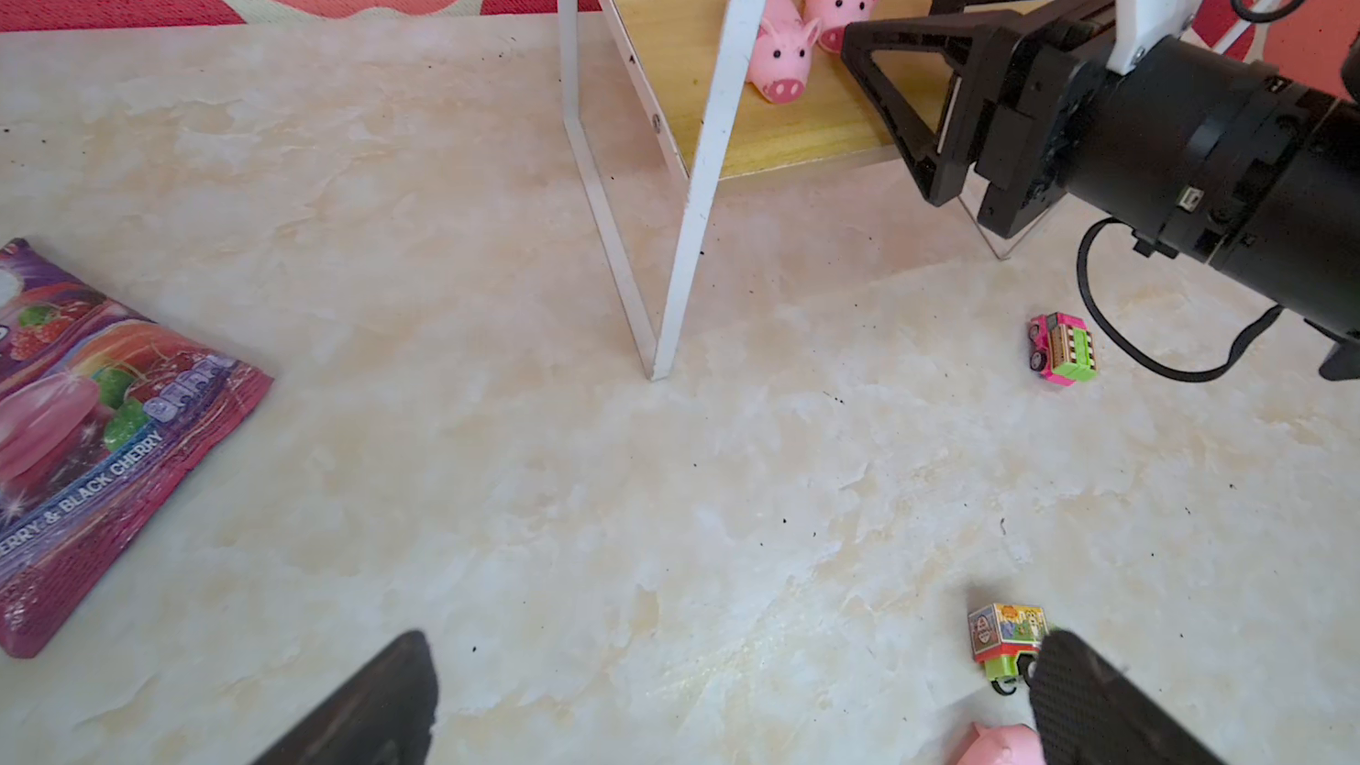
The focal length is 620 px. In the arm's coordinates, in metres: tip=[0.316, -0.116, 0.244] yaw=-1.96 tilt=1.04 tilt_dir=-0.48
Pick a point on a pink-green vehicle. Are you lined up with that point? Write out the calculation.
Pink-green vehicle: at (1060, 349)
Where the gripper would land if it went straight down: (649, 707)
Error right in the image ≈ 0.254 m
Error up in the image ≈ 0.187 m
Image right, in the arm's axes = (cos(yaw), sin(yaw)) = (cos(-1.96), sin(-1.96)) = (-0.379, -0.925)
Image up, in the arm's axes = (-sin(yaw), cos(yaw)) = (0.925, -0.379)
Move = error right × image right + error up × image up = 0.254 × (-0.379, -0.925) + 0.187 × (0.925, -0.379) = (0.077, -0.306) m
New position = tip + move = (0.316, -0.116) + (0.077, -0.306) = (0.393, -0.422) m
Length of the move = √(0.077² + (-0.306)²) = 0.316 m
Lined up (within 0.02 m)? 0.316 ≥ 0.02, so no
